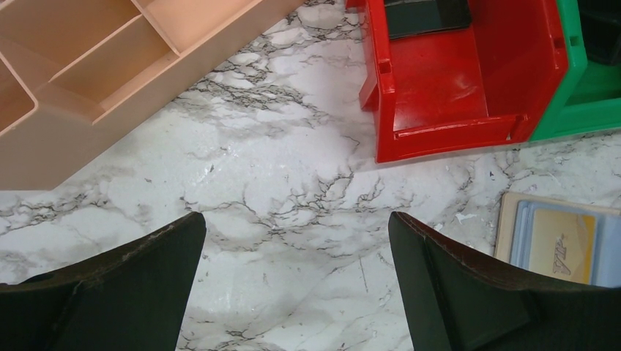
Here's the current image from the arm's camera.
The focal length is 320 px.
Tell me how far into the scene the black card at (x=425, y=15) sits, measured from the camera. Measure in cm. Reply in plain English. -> The photo places the black card at (x=425, y=15) at a depth of 27.6 cm.
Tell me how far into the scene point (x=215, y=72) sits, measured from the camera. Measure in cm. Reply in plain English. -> The photo places point (x=215, y=72) at a depth of 27.5 cm.
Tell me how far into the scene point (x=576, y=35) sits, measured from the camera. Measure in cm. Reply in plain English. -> The photo places point (x=576, y=35) at a depth of 19.7 cm.
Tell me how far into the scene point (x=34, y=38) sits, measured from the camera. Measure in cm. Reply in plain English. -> The photo places point (x=34, y=38) at a depth of 21.2 cm.
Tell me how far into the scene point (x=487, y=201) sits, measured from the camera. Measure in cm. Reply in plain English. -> The photo places point (x=487, y=201) at a depth of 27.2 cm.
